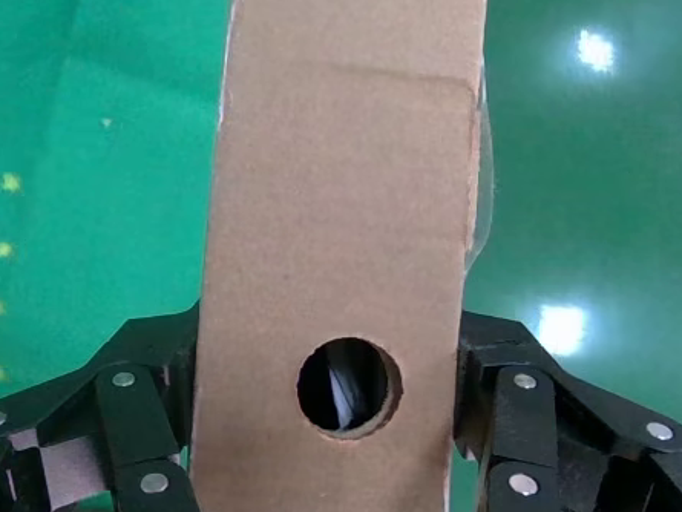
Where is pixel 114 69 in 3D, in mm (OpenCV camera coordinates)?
(-183, -150, 529)

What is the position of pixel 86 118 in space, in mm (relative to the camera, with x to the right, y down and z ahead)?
(-202, -109, 518)

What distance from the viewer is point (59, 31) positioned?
0.515m

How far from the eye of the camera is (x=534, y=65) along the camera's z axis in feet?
2.392

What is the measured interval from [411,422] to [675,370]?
0.740m

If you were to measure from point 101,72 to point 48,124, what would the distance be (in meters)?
0.060

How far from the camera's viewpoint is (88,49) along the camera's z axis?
0.522 metres

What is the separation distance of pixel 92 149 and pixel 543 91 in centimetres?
47.0

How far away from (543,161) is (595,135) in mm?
73

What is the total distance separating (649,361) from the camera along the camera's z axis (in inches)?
29.75

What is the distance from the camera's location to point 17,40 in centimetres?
50.3

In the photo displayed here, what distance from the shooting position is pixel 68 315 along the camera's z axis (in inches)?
19.94

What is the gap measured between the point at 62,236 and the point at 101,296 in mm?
56

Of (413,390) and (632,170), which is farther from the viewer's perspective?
(632,170)

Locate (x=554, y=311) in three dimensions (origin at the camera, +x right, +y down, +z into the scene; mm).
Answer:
(221, 59, 717)

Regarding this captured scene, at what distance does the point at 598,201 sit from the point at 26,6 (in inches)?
23.24

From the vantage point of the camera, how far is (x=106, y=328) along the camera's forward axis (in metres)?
0.515

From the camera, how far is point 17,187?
19.54 inches

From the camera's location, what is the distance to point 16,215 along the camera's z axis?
1.623 feet
